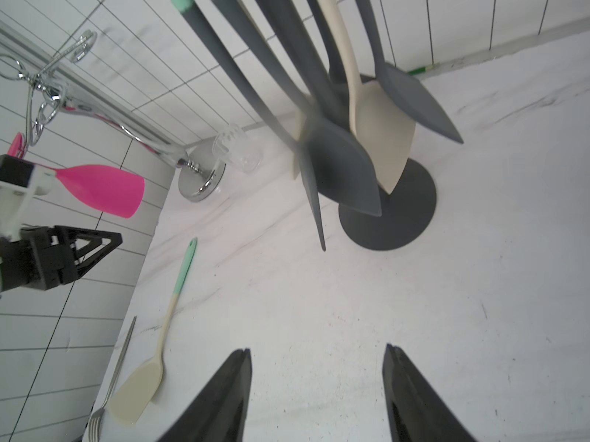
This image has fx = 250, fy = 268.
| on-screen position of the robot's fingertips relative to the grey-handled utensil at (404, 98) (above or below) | Below |
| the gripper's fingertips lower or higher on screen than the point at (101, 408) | Higher |
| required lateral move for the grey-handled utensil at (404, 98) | Right |
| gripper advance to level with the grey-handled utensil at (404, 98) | 0.16 metres |
